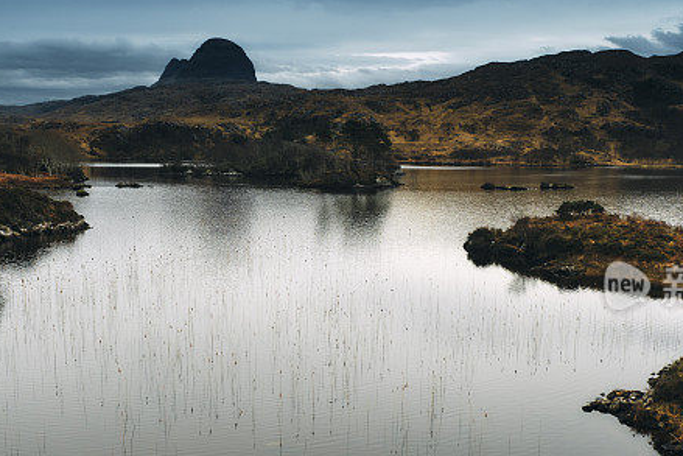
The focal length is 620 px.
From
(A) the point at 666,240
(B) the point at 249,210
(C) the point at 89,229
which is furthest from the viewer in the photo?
(B) the point at 249,210

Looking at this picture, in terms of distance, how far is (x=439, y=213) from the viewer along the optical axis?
7484 cm

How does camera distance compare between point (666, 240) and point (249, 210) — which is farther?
point (249, 210)

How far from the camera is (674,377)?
20377 millimetres

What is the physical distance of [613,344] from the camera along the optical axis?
26.7m

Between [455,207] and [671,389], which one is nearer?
[671,389]

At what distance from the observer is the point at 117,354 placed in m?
23.7

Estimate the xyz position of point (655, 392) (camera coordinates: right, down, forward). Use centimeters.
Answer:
(1019, 540, 2007)

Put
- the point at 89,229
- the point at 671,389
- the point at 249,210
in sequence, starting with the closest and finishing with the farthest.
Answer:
1. the point at 671,389
2. the point at 89,229
3. the point at 249,210

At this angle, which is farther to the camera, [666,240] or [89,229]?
[89,229]

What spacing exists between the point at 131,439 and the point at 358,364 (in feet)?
30.0

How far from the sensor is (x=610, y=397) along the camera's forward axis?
67.2ft

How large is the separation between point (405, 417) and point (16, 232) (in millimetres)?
46517

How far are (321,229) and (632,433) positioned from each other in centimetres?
4444

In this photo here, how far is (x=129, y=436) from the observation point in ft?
55.8

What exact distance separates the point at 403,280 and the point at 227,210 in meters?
40.1

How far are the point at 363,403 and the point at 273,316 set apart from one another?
35.1 ft

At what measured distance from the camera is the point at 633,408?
1937 cm

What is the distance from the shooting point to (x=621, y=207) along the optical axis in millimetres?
79314

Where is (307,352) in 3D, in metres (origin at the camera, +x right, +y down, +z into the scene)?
(-1.37, 4.99, 24.39)

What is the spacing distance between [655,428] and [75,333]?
22.2m

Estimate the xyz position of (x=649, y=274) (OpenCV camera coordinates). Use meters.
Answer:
(19.93, 3.14, 40.75)

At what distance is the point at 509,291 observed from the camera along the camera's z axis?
121ft
